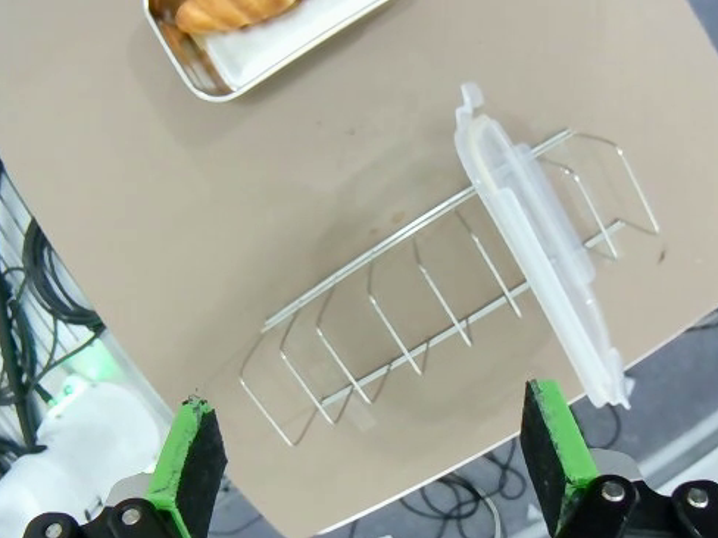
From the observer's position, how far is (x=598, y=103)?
384mm

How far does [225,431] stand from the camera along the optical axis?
48.8 centimetres

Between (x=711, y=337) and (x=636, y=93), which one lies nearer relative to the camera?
(x=636, y=93)

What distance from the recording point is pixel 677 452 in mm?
1379

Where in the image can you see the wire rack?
[399, 322]

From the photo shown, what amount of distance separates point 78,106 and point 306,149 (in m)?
0.221

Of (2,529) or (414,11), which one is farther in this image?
(2,529)

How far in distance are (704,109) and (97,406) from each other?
0.727 meters

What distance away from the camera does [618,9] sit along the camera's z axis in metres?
0.364

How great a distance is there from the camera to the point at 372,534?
5.127 ft

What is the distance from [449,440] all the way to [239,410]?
196 mm

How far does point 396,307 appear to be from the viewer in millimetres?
441

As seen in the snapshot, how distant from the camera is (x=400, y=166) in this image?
414mm

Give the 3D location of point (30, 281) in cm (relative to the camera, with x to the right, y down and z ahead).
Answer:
(-43.8, 1.3, 62.3)

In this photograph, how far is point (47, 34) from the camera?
0.416 metres

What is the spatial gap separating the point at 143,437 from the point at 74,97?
0.420 metres

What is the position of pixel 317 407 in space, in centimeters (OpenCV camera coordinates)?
(-3.8, 12.4, 47.0)

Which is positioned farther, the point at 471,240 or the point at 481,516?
the point at 481,516
